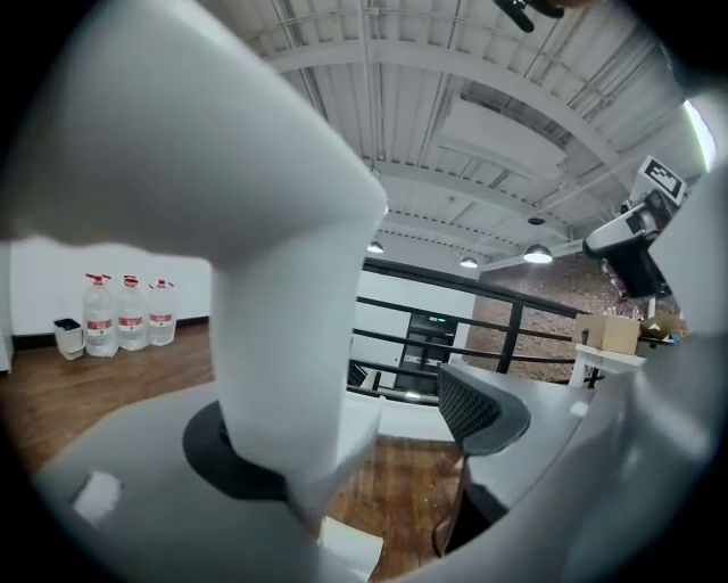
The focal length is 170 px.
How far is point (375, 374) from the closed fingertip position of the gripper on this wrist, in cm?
535.8

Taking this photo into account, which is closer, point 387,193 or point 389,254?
point 387,193

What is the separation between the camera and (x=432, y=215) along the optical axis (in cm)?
410.1

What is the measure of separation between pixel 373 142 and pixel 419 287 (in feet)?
13.50

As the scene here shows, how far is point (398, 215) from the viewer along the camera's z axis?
14.611 feet

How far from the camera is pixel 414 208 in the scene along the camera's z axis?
157.95 inches

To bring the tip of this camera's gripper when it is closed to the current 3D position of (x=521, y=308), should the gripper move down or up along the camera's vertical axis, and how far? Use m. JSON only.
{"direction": "down", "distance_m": 0.082}

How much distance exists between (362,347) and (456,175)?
5310mm

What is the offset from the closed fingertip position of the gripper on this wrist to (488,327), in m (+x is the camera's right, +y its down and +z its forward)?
(0.746, 0.195, 0.780)

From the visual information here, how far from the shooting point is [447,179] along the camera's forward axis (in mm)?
2468

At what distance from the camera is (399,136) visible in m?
1.96

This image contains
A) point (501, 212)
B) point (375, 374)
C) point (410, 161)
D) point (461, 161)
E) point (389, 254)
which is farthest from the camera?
point (389, 254)

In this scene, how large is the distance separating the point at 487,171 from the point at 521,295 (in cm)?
247.6

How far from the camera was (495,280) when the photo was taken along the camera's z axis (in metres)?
4.98

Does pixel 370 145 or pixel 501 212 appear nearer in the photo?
pixel 370 145

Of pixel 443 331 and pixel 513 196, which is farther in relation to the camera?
pixel 443 331

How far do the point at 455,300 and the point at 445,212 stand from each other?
111.66 inches

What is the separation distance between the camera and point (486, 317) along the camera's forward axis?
5.05 meters

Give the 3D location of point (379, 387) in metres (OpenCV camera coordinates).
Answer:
(0.562, 3.693, 5.697)

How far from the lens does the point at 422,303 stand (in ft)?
17.16

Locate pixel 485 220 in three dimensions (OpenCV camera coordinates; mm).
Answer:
(2940, -1605, 3506)

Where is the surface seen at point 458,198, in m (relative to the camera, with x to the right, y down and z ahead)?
(1.969, -1.819, 3.065)

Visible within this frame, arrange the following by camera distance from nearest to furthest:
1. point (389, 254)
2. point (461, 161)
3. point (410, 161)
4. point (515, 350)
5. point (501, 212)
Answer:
point (461, 161), point (410, 161), point (501, 212), point (515, 350), point (389, 254)

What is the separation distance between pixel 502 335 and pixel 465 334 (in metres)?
1.75

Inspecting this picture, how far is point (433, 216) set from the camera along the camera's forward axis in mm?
4150

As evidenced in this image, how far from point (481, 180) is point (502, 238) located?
2.65 meters
